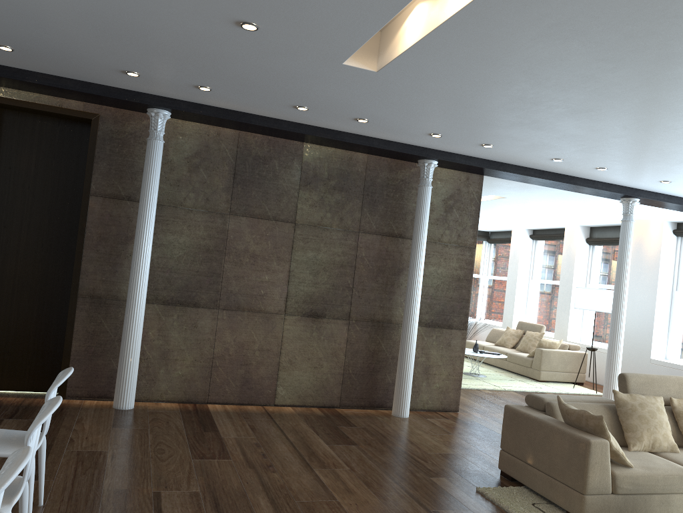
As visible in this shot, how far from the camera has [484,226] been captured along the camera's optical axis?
46.2ft

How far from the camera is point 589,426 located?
4175 millimetres

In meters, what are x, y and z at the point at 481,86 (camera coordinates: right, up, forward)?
(1.03, 1.24, 4.33)

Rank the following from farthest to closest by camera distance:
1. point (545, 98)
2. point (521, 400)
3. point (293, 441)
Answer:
point (521, 400)
point (293, 441)
point (545, 98)

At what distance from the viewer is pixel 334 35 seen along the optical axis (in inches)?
145

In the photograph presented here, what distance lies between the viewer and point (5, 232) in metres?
5.79

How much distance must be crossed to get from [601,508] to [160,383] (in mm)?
4164

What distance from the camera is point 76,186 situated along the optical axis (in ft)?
19.6

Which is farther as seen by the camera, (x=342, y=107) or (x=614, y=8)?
(x=342, y=107)

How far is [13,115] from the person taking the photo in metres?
5.80

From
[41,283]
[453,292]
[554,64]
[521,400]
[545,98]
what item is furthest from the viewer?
[521,400]

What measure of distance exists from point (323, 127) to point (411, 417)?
3.33 meters

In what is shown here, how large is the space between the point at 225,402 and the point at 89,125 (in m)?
3.18

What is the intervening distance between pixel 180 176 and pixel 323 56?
258cm

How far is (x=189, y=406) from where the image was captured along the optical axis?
238 inches

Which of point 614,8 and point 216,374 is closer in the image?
point 614,8

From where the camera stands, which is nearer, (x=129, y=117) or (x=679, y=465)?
(x=679, y=465)

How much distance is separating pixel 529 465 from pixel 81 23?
4554mm

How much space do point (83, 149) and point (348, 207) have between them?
9.29ft

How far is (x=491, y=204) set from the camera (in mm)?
10376

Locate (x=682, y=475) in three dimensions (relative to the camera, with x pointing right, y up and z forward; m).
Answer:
(2.47, -1.58, 4.29)

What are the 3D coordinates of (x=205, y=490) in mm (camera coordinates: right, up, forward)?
(-901, -1544, 3907)

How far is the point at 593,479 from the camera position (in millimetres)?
4034
